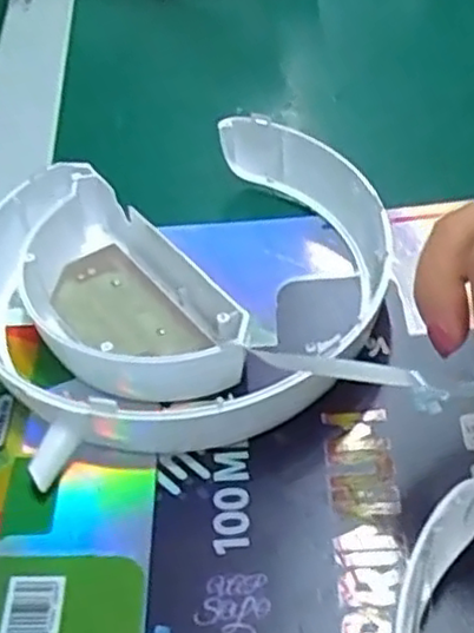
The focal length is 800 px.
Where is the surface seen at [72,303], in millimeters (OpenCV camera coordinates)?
(-65, -5, 319)

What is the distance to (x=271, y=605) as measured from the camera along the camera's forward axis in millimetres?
235

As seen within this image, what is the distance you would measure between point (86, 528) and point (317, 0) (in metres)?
0.398

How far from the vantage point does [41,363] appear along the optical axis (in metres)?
0.306

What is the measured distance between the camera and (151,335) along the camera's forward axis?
0.305m

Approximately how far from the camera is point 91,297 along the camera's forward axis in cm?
32.1

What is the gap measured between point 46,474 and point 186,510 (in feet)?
0.157

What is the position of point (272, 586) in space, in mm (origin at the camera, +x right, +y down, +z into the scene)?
(11, 83, 239)

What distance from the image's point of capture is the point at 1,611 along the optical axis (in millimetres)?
238

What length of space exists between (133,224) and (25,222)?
46mm

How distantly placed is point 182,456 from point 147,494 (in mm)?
18

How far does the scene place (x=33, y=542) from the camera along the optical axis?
0.255 m

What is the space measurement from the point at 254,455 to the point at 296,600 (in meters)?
0.055

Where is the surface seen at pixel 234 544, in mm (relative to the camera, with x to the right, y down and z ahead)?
(-1, 73, 250)

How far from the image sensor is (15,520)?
0.262m

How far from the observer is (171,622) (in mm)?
233

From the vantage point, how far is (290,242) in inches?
13.61
